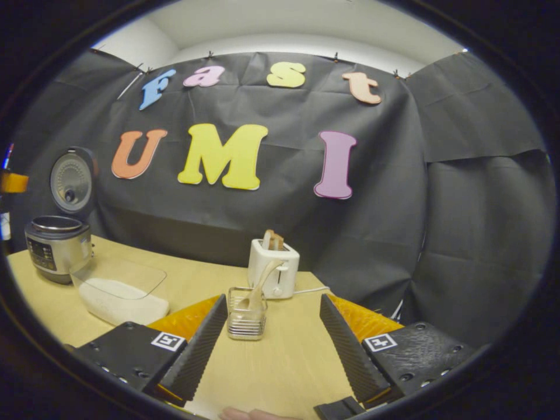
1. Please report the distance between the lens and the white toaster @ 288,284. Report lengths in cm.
50.8
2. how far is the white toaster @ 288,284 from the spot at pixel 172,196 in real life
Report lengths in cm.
60.6
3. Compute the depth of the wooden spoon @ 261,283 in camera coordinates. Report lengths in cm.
39.1
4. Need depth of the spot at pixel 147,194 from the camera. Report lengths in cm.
70.9
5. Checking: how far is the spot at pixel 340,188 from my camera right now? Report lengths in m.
0.711
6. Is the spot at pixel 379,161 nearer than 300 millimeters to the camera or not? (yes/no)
no
